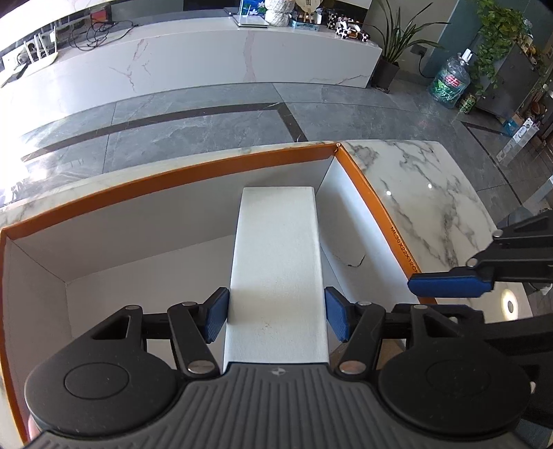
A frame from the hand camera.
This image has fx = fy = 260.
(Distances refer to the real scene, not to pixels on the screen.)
Between pixel column 457, row 188 and pixel column 109, row 221, the distance is 0.538 m.
For pixel column 154, row 325 versus pixel column 494, row 239, the deeper object is pixel column 494, row 239.
The vector from pixel column 494, row 239 to pixel column 189, row 76 has a length of 1.268 m.
For pixel column 457, row 188 versus pixel column 311, row 313, the deeper object is pixel column 457, row 188.
The z-distance from the camera to pixel column 362, row 123 is 1.157 m.
As for pixel column 109, row 221 and pixel column 189, row 76, the farther away is pixel column 189, row 76.
